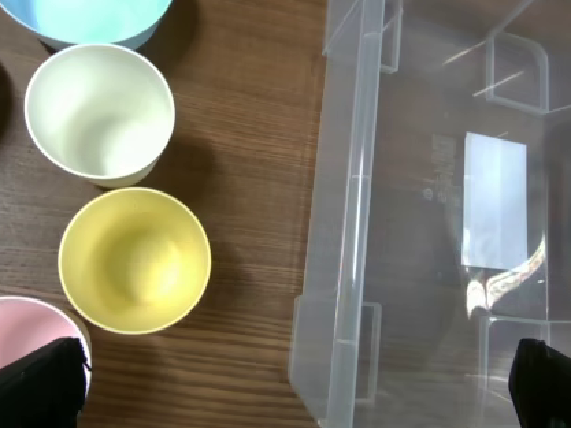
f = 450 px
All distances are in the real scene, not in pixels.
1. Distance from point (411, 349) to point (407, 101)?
0.21 metres
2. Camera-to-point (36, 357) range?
0.08 metres
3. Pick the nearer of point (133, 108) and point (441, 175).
point (133, 108)
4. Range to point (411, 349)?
0.36 metres
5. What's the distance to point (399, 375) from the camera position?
0.35 metres
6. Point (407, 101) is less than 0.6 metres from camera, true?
yes
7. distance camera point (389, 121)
0.38 metres
